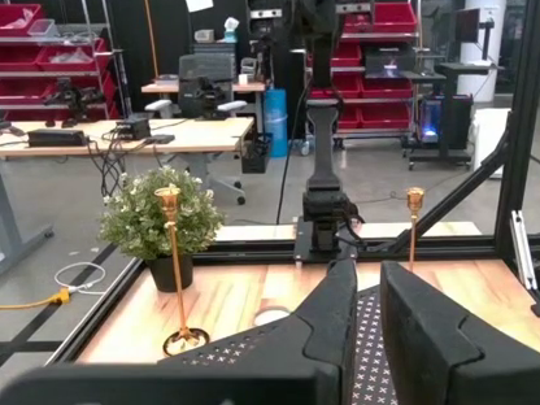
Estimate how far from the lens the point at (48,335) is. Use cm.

Somewhere near 215.0 centimeters.

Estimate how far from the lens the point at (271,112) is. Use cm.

Somewhere near 413.0 centimeters.

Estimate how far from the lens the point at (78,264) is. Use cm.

Somewhere near 279.5 centimeters.

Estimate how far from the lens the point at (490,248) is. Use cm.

Somewhere near 80.8 centimeters.

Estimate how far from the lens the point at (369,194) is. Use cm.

Somewhere near 354.9 centimeters.

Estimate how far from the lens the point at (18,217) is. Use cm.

Somewhere near 357.2 centimeters.

